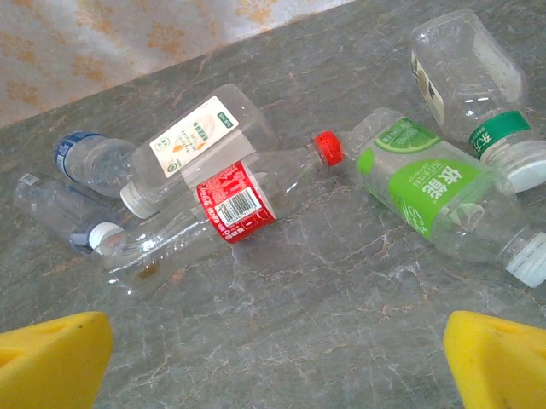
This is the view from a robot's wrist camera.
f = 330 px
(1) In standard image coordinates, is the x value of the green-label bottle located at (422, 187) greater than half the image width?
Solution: Yes.
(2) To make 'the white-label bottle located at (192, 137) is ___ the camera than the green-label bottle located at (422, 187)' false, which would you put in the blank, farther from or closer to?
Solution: Closer to.
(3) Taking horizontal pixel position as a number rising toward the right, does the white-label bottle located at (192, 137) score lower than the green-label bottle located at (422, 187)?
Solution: Yes.
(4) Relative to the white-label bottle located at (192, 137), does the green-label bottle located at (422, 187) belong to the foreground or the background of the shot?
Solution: The foreground.
